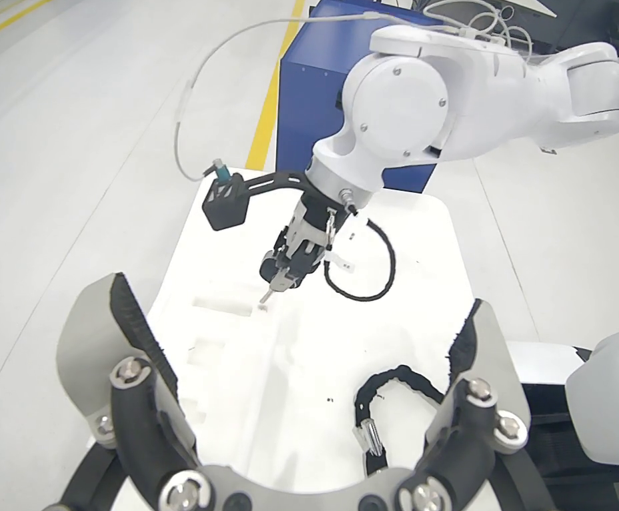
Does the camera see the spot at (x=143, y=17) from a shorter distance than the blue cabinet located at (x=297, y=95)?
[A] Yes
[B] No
B

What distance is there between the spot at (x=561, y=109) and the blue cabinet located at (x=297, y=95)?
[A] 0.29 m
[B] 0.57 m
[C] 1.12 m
B

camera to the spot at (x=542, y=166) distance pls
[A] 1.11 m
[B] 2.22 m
B

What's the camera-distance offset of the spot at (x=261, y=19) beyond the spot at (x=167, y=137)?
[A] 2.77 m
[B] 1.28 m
B

